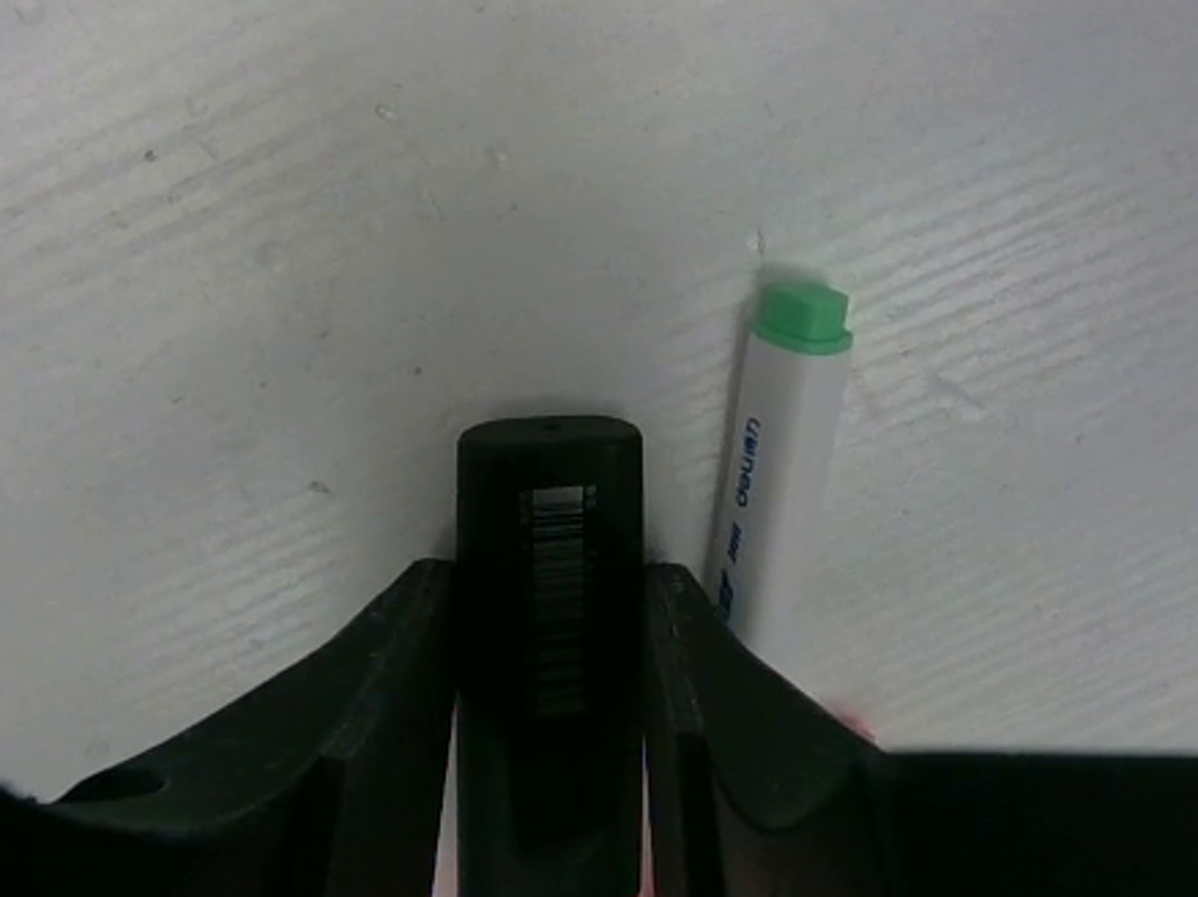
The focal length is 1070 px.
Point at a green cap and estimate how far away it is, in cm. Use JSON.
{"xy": [805, 315], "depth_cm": 13.5}
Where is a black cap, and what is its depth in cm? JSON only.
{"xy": [551, 726], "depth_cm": 14.1}
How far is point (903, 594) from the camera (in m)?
0.156
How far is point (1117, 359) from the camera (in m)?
0.145
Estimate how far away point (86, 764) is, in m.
0.159
